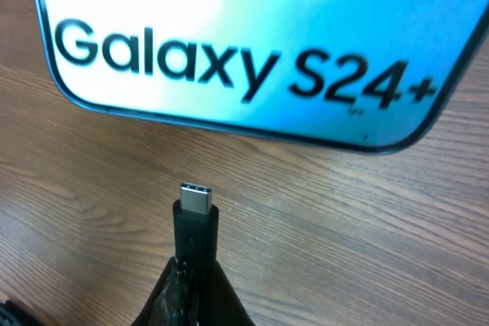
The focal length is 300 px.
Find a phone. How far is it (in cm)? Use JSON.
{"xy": [214, 38], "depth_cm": 5.2}
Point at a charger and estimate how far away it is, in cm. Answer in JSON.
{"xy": [196, 198], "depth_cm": 8.2}
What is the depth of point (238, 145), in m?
0.391
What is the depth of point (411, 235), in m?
0.313
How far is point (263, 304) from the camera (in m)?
0.355
